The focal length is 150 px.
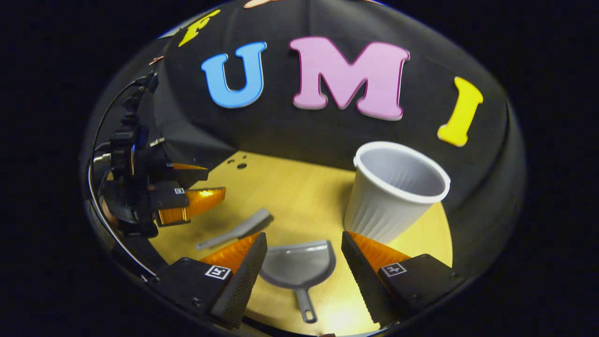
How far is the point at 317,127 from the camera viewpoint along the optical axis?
51.0 cm

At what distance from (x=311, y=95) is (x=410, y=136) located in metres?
0.36

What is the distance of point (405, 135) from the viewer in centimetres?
39.0

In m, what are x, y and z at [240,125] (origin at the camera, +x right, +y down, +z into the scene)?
(-0.271, -0.243, 0.613)

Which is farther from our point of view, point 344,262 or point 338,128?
point 338,128

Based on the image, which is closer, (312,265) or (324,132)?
(312,265)

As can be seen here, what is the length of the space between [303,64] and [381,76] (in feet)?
0.75

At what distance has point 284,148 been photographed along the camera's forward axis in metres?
0.64

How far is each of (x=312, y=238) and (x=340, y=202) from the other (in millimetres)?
167

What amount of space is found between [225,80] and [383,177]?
2.274 ft

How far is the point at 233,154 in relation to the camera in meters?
0.76

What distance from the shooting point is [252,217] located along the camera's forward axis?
0.38 m

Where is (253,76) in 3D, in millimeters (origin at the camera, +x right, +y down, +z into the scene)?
(-163, -380, 404)

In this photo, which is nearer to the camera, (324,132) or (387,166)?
(387,166)

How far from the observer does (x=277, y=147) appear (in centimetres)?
64.8

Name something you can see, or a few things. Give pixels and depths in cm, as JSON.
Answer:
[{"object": "grey plastic dustpan", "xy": [299, 267], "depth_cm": 30.0}, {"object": "ribbed grey plastic garbage bin", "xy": [392, 191], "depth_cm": 20.5}]

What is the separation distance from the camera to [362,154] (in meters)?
0.31

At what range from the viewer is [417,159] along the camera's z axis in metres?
0.32
